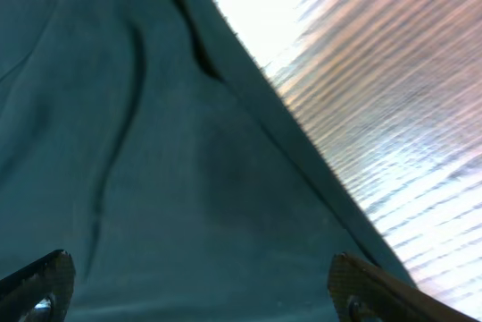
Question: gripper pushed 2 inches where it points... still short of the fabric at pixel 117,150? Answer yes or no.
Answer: Yes.

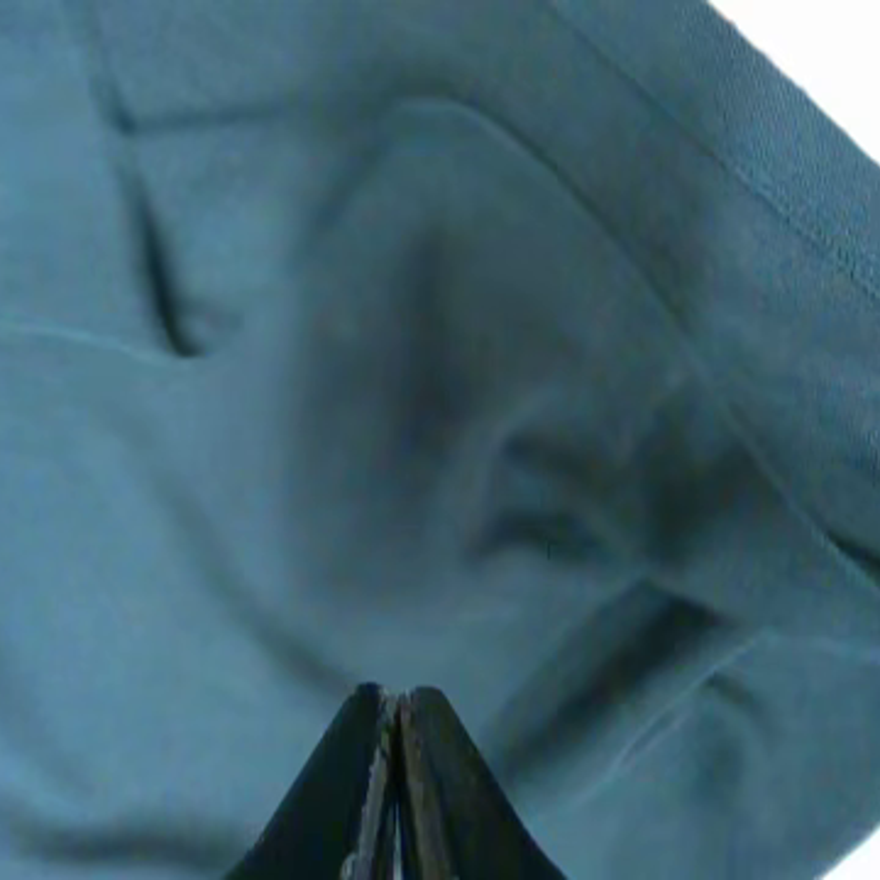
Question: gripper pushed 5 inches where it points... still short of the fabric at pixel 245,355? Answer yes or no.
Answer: No.

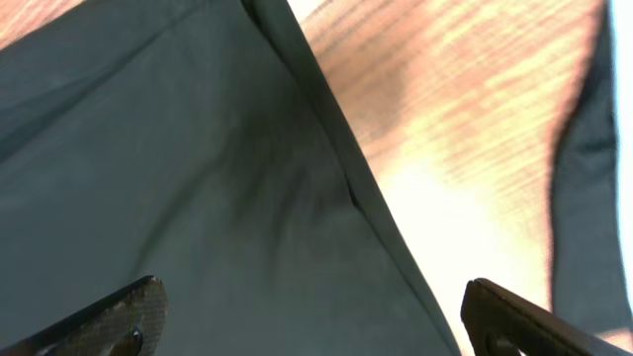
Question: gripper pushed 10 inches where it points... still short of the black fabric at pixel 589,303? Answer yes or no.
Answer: No.

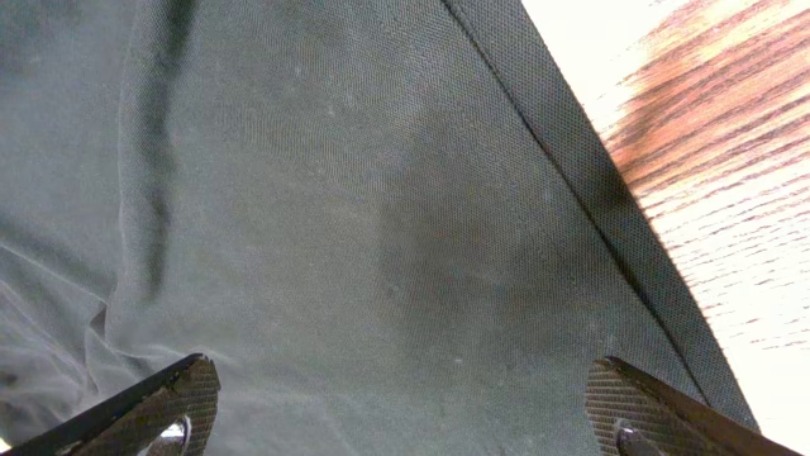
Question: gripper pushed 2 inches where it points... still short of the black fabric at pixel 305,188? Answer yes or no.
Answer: Yes.

